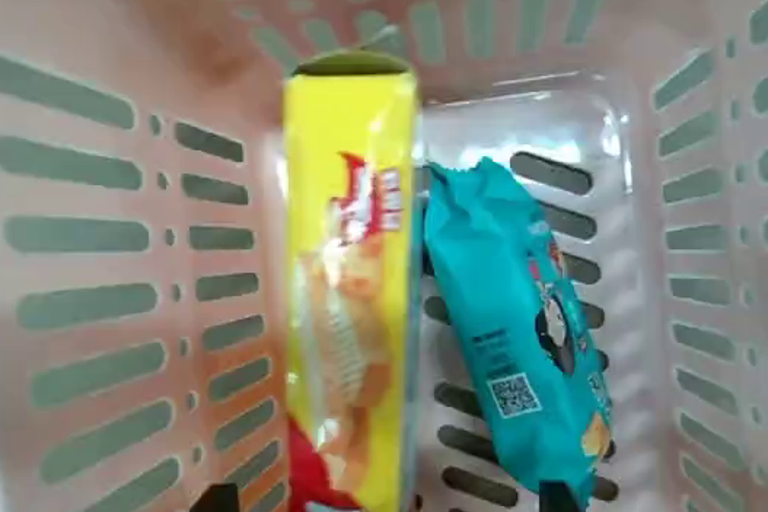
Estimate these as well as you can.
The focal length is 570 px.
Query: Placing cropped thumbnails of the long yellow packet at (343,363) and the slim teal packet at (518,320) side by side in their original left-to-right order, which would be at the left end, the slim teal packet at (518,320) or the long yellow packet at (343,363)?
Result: the long yellow packet
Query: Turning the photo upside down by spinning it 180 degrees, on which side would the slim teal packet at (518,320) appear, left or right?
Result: left
